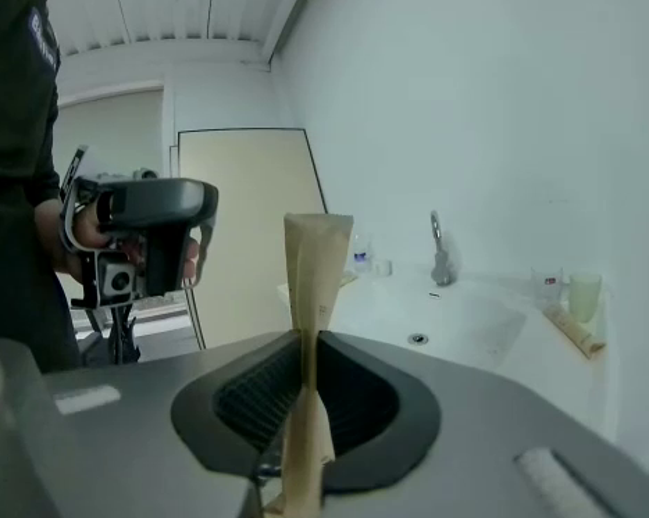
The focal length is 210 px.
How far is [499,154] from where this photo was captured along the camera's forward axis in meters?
0.458

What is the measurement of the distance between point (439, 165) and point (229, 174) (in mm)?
1142

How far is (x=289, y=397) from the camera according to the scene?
10.1 centimetres

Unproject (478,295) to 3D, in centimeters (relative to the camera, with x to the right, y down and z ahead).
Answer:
(46.9, 12.1, 56.6)

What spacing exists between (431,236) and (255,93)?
6.149ft

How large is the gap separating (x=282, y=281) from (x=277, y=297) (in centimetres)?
10.6

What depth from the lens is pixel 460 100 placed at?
487mm

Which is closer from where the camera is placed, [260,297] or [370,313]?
[370,313]

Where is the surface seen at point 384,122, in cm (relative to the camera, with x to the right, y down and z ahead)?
(26.6, -58.2, 77.5)

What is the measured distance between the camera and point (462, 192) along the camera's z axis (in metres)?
0.596

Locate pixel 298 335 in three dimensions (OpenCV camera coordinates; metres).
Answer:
(-0.013, 0.039, 0.105)

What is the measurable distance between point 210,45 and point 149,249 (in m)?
2.314

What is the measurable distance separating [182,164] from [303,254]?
4.549 ft

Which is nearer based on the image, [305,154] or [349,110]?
[349,110]

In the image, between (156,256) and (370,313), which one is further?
(370,313)

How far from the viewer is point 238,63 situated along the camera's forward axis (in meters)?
1.394

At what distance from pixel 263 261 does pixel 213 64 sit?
1.919 m

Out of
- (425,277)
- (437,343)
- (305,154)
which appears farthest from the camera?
(305,154)

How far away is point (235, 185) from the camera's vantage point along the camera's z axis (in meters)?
1.170

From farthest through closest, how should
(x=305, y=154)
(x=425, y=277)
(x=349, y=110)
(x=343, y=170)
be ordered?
(x=305, y=154) → (x=343, y=170) → (x=349, y=110) → (x=425, y=277)

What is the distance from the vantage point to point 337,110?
100.7 centimetres

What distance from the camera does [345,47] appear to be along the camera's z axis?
783 mm

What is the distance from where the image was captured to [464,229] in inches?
24.47
